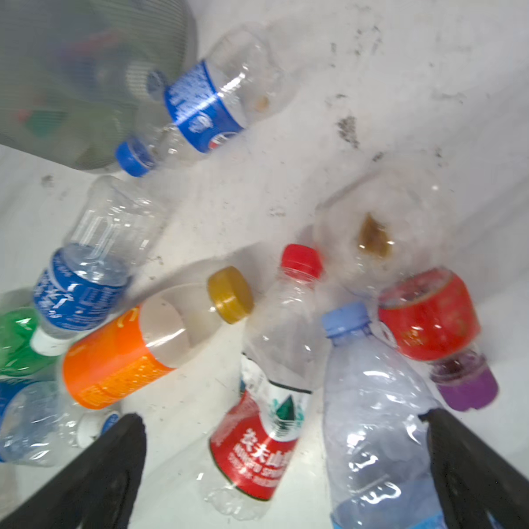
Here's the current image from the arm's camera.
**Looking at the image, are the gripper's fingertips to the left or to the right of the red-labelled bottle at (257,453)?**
right

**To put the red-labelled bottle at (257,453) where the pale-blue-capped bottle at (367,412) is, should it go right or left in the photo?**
right

